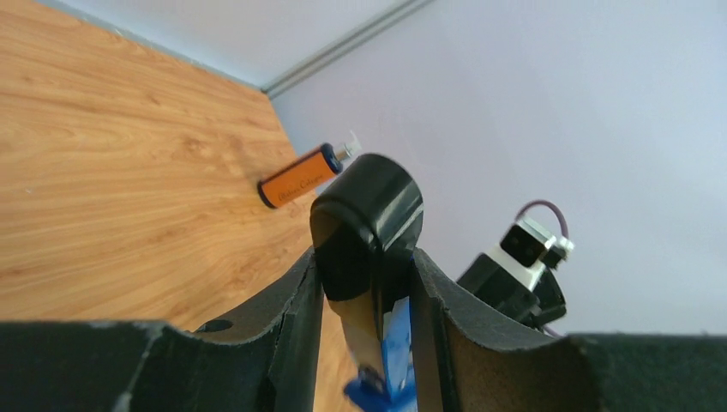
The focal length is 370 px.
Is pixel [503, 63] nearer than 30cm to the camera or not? No
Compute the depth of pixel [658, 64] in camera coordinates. About 74.2cm
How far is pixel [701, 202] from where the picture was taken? About 75.3cm
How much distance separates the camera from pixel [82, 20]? About 41.6cm
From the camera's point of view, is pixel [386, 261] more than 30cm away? No
